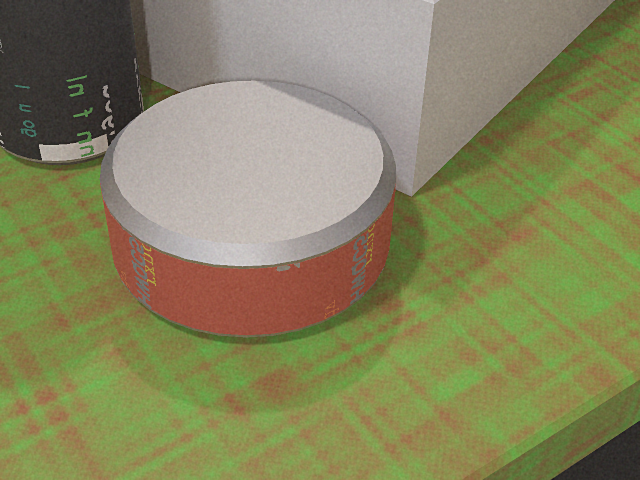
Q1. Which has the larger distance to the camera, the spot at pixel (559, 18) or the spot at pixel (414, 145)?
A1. My answer is the spot at pixel (559, 18).

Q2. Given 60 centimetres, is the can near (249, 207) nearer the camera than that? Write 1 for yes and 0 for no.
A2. 1

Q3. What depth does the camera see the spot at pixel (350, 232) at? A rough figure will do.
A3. 24 centimetres, roughly.

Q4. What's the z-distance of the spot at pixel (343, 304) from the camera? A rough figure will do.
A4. 26 centimetres.

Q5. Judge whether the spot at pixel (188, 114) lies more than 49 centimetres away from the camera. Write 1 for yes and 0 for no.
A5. 0

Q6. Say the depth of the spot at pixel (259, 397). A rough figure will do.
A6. Somewhere near 24 centimetres.

